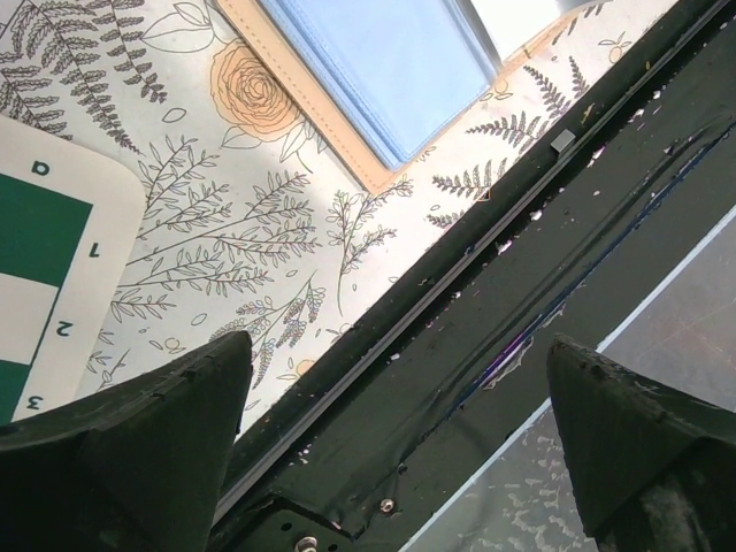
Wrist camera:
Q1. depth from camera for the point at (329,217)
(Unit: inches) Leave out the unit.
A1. 9.3

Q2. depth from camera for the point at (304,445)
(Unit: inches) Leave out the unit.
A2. 11.1

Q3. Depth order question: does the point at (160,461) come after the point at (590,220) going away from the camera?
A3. No.

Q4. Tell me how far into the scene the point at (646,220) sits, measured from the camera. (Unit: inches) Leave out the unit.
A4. 11.9

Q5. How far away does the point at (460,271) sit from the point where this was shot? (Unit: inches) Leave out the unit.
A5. 10.8

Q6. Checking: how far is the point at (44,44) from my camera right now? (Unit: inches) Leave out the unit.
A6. 7.0

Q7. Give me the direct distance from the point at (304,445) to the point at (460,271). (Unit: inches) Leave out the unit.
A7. 5.2

